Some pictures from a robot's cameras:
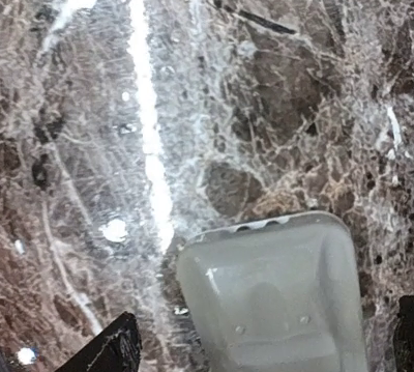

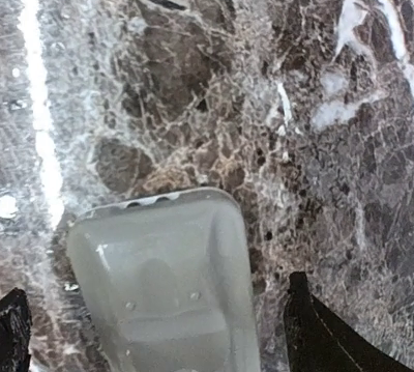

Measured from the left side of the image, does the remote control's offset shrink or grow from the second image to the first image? Grow.
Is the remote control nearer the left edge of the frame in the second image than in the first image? Yes.
